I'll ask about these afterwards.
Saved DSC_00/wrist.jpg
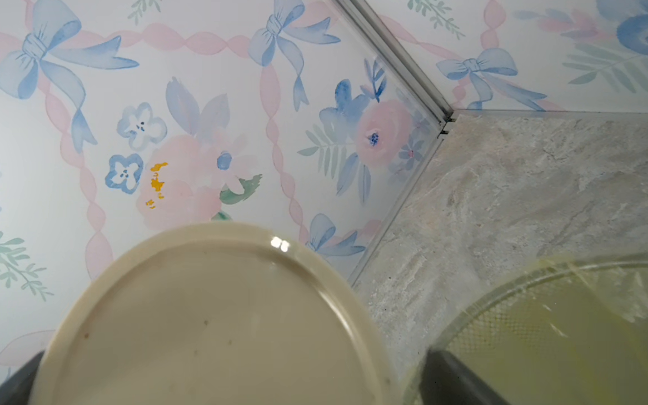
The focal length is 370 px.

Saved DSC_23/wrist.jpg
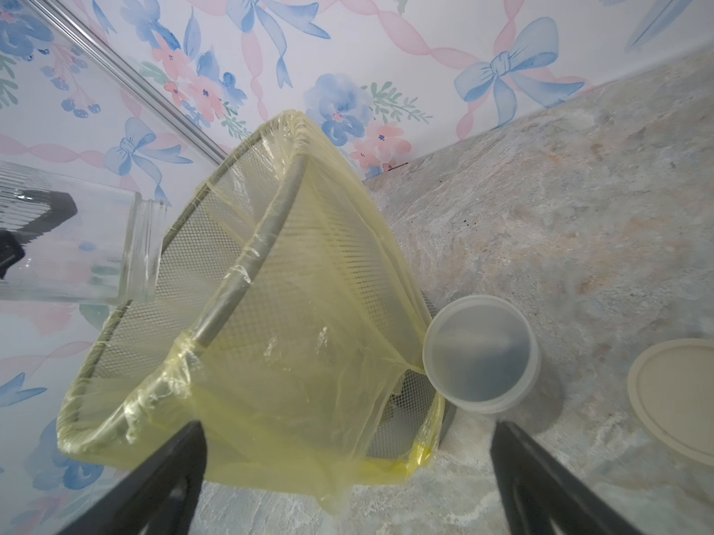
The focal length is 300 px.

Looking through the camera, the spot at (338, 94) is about 582 mm away.
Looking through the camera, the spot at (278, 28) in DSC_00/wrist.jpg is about 630 mm away.
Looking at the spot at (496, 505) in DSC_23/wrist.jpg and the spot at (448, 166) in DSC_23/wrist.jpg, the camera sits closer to the spot at (496, 505) in DSC_23/wrist.jpg.
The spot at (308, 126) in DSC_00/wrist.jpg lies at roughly 705 mm from the camera.
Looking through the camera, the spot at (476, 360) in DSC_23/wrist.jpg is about 231 mm away.
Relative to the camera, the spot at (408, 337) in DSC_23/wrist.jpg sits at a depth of 242 mm.
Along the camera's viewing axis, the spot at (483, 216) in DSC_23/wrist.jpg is 426 mm out.
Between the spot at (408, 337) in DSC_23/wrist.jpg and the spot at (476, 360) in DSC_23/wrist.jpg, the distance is 54 mm.
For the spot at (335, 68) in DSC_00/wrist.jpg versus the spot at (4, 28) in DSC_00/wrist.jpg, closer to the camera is the spot at (4, 28) in DSC_00/wrist.jpg.
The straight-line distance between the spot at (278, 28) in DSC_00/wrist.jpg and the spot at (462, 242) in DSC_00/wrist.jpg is 452 mm.
